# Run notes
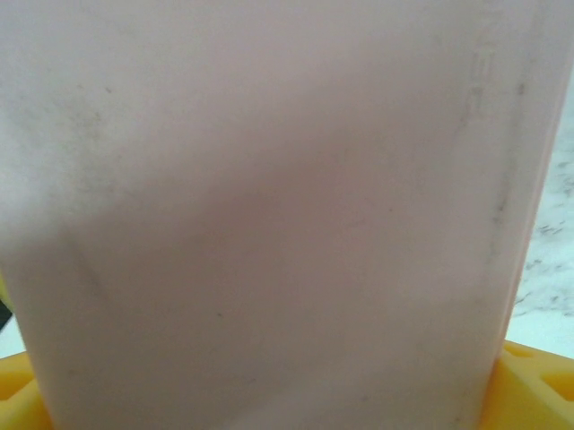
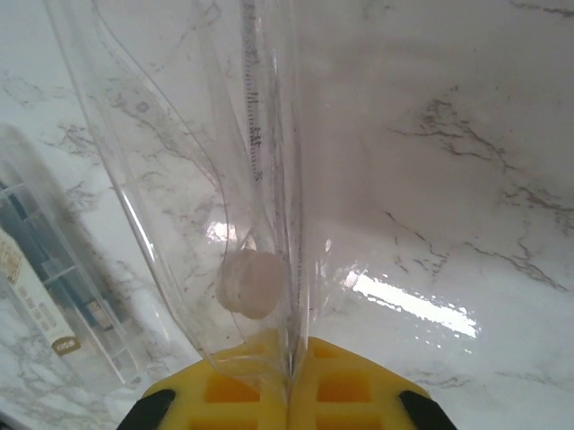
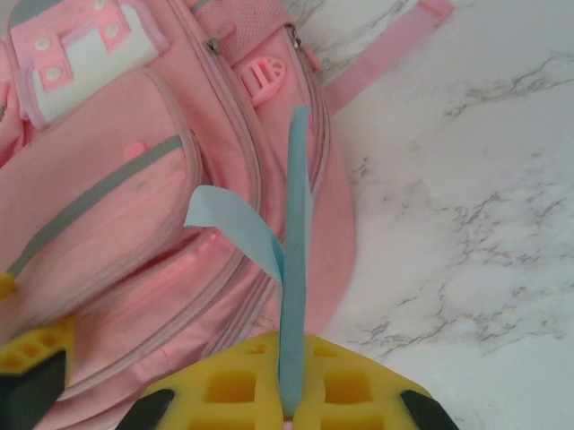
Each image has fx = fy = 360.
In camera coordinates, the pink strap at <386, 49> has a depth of 28.3 cm.
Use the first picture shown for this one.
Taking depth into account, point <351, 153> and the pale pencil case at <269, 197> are 1.4 cm apart.
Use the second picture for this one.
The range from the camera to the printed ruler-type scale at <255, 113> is 12.7 cm.
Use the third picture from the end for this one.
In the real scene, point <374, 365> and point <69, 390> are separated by 5.4 cm, point to point.
